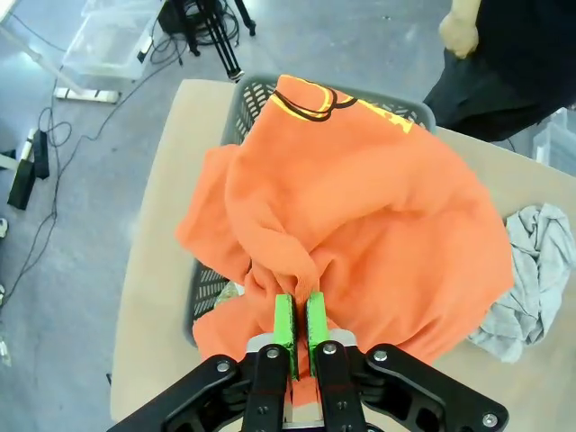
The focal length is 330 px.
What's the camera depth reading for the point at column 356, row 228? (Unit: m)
It's 0.182 metres away.
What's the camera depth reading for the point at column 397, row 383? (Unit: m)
It's 0.090 metres away.
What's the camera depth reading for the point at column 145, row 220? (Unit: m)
It's 0.461 metres away.
